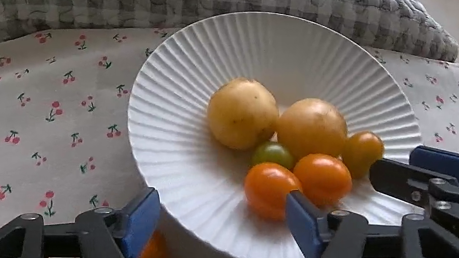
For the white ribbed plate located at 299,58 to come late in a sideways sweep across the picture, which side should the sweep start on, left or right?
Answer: left
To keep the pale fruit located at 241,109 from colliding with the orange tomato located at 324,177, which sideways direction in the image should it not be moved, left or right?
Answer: right
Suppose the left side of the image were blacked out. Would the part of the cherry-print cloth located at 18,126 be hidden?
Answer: yes
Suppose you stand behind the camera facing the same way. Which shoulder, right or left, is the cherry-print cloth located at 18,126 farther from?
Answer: right
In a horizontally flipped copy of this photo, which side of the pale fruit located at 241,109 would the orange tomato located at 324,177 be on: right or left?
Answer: left
